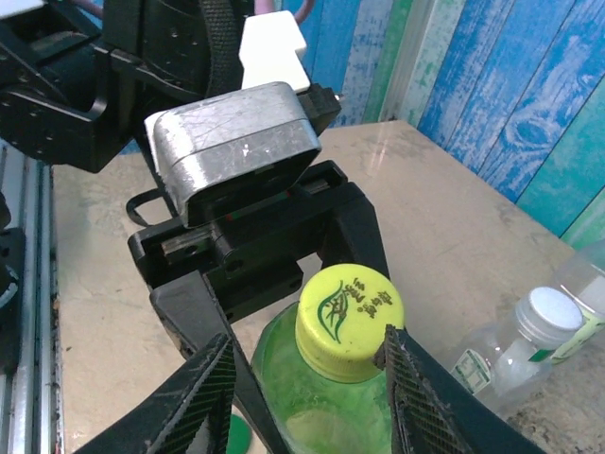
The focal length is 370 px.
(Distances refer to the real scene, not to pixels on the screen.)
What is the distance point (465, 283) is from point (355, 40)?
530mm

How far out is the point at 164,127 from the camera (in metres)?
0.093

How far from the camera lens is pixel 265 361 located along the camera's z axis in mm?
130

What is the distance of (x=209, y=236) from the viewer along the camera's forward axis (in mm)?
155

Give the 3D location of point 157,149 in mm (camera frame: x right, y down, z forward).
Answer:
(-39, -20, 98)

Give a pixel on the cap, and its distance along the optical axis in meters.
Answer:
(348, 320), 0.097 meters

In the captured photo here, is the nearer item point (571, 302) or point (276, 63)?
point (276, 63)

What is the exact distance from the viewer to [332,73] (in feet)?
2.536

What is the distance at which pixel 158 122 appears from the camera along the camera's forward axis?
9.4 centimetres

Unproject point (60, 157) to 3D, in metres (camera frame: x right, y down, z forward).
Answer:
(-0.134, -0.037, 0.204)

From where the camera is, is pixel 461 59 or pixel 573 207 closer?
pixel 573 207

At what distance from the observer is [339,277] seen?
104 mm

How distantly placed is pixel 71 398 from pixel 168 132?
0.345 meters

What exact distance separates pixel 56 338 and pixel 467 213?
1.965 feet

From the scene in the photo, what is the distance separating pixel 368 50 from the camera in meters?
0.777

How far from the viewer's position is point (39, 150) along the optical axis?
0.203 metres

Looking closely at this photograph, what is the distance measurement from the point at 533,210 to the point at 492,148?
13.8cm

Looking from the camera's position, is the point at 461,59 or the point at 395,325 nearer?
the point at 395,325
